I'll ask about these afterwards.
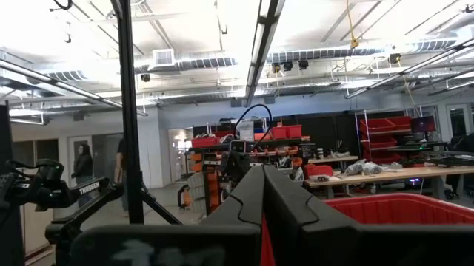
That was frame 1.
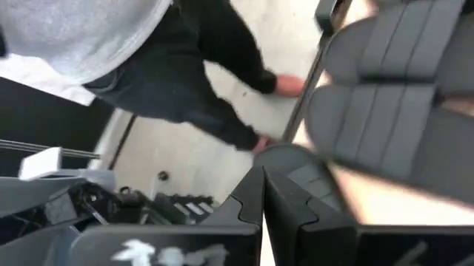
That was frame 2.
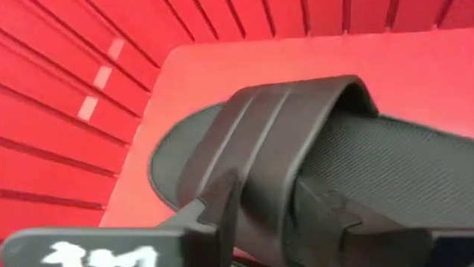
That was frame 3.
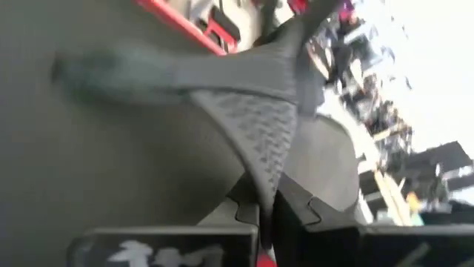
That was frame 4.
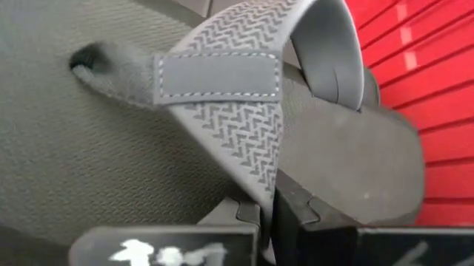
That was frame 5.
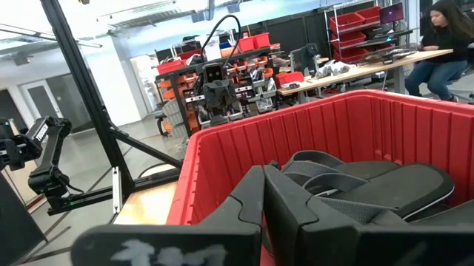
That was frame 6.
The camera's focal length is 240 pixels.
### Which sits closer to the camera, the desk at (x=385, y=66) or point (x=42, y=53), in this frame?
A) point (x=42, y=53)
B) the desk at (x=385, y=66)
B

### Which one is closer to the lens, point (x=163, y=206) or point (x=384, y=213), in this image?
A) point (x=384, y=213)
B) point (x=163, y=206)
A

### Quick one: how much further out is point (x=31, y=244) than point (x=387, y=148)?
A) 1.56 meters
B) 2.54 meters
A

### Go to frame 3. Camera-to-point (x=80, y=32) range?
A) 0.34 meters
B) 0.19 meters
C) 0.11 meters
B

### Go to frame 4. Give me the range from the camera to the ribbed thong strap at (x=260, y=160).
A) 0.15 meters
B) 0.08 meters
B

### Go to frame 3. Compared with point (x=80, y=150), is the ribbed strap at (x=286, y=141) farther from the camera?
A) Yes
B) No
B

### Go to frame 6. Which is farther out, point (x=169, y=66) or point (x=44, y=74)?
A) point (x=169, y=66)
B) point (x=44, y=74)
B

